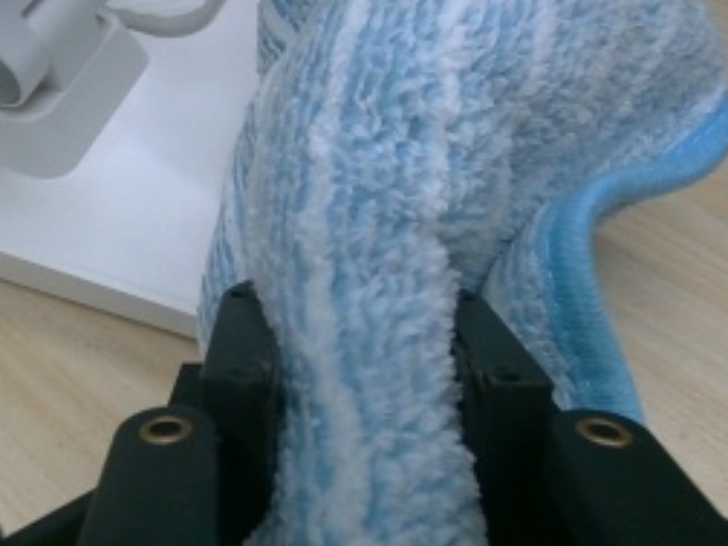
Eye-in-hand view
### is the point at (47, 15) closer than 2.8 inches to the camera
no

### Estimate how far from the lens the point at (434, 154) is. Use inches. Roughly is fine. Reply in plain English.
The distance between the lens and the point at (434, 154) is 3 inches.

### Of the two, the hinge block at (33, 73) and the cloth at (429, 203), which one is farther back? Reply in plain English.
Ranking the hinge block at (33, 73) and the cloth at (429, 203) by depth, the farther comes out as the hinge block.

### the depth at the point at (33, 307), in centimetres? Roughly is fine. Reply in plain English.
From where the picture was taken, the point at (33, 307) is about 13 centimetres away.

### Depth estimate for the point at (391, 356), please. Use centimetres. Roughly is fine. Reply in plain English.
The estimated depth of the point at (391, 356) from the camera is 7 centimetres.

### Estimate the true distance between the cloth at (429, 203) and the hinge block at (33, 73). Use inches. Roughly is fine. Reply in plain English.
The direct distance between the cloth at (429, 203) and the hinge block at (33, 73) works out to 3 inches.

